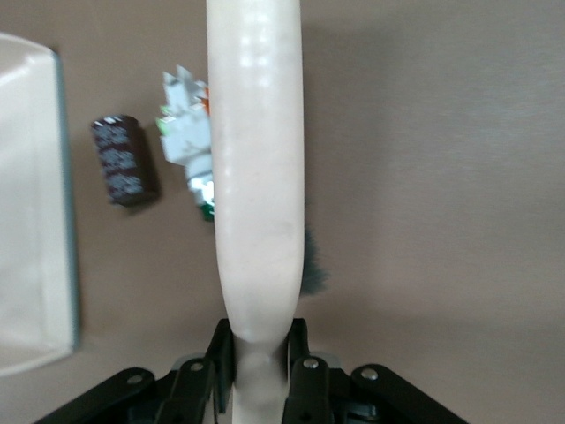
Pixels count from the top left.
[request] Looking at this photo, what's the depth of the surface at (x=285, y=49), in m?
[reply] 0.121 meters
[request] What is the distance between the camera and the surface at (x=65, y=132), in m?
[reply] 0.253 meters
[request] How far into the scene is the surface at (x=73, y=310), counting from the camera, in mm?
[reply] 243 millimeters
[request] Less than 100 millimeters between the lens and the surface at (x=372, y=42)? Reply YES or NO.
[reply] NO
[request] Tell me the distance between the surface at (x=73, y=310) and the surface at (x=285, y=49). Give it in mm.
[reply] 232 millimeters
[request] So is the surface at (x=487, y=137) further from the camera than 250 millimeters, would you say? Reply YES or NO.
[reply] NO
